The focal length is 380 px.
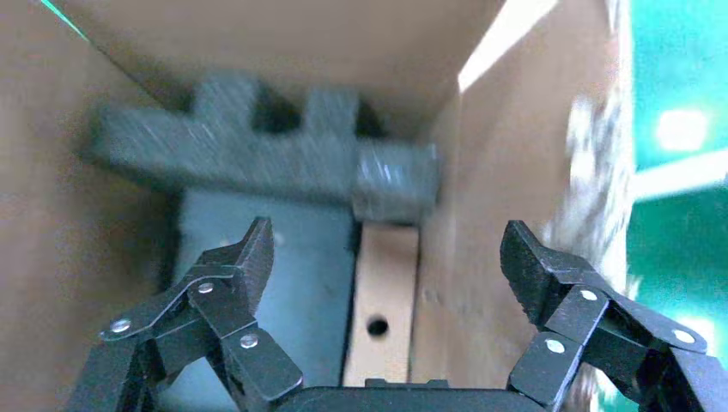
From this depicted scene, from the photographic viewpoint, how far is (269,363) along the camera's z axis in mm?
78

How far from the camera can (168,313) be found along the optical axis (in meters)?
0.096

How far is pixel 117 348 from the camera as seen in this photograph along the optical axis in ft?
0.271

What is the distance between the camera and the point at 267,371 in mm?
76

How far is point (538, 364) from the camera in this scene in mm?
78

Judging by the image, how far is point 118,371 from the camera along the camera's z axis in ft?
0.251

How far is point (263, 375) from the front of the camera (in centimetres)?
7.5
